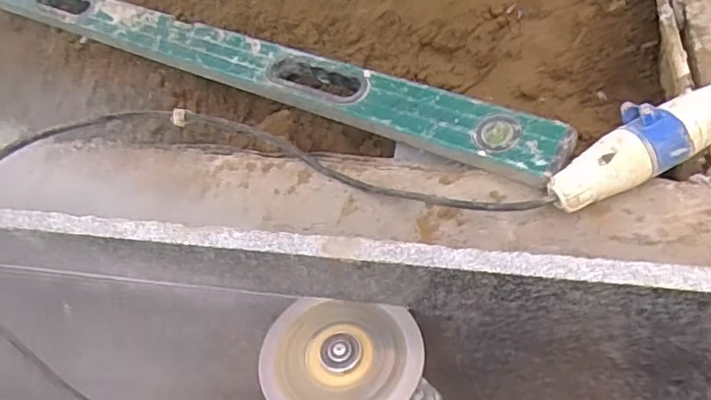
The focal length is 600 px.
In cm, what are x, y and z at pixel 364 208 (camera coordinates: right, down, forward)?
(0.8, 0.8, 53.7)

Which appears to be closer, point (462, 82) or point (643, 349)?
point (643, 349)

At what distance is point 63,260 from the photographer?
0.462 metres

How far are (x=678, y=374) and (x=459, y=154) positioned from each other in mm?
251

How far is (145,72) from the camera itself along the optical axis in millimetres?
816

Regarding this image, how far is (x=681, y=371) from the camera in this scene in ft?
1.361

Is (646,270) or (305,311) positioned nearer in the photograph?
(646,270)

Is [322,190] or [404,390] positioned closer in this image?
[404,390]

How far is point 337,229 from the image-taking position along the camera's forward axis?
528mm

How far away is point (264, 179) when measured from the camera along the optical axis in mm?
575

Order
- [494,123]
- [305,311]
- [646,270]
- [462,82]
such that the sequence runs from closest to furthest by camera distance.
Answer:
[646,270] → [305,311] → [494,123] → [462,82]

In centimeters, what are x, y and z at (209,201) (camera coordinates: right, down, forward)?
(-13.6, 0.2, 56.5)

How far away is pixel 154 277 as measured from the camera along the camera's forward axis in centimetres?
45.5

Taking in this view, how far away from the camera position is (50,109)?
709mm

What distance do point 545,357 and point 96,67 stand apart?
66.7 cm

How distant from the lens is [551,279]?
353mm

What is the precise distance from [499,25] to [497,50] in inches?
1.73

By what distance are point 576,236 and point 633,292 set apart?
0.476 feet

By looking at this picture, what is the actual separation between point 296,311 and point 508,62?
1.806ft

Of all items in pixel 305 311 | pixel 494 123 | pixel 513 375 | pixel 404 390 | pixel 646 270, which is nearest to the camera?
pixel 646 270

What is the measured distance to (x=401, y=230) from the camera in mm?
517

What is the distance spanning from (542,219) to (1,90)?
2.273 feet

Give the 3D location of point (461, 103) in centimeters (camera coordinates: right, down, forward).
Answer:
(10.1, -9.1, 56.5)
